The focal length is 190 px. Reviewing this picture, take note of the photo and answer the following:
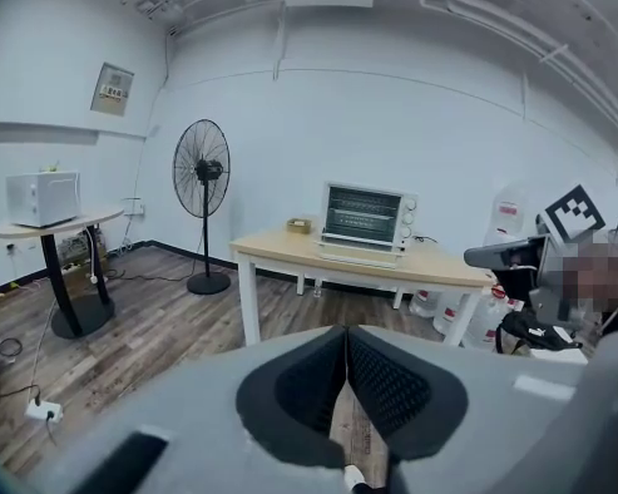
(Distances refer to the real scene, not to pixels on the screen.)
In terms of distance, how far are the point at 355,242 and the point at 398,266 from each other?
0.255m

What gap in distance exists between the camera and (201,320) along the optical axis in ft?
4.409

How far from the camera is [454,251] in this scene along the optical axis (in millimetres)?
1488

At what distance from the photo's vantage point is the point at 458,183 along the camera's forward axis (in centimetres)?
132.3

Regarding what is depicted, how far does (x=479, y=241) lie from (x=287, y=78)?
250.9 centimetres

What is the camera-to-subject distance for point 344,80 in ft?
4.458

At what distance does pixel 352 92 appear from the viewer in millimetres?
1369

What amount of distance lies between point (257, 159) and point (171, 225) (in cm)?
152.7

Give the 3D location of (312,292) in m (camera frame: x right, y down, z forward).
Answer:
(0.031, 0.451, 1.848)

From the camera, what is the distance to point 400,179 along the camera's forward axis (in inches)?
57.56

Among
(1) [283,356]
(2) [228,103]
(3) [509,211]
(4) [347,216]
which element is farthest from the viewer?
(2) [228,103]

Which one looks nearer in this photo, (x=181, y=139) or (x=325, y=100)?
(x=181, y=139)

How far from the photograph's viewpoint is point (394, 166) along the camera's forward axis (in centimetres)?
144.5

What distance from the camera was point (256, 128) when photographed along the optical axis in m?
1.678

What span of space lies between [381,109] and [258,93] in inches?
48.44

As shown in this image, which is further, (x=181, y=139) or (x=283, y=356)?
(x=181, y=139)

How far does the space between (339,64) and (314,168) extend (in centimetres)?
107.5

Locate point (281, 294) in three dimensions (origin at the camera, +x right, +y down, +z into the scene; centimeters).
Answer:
(-26.6, 44.5, 179.7)

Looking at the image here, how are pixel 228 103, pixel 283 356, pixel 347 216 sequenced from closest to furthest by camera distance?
pixel 283 356
pixel 347 216
pixel 228 103

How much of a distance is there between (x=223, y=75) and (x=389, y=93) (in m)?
1.807

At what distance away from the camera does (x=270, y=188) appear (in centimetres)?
179.7

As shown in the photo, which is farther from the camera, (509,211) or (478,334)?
(509,211)

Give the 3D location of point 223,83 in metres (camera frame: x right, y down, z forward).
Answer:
(-1.026, -1.763, 1.636)
